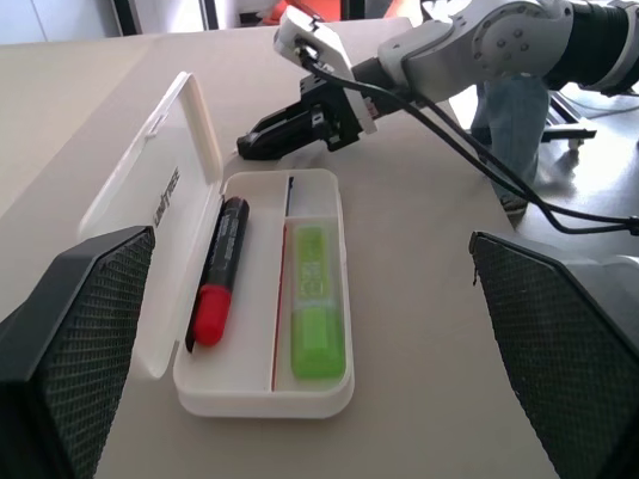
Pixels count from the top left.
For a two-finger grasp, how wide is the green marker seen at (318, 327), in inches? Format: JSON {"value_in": 1.0}
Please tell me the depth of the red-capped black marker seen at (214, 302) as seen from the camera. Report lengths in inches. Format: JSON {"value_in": 10.9}
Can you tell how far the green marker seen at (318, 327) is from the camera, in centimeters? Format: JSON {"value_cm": 26.4}
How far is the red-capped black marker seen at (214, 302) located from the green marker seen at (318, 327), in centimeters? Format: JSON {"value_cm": 6.2}
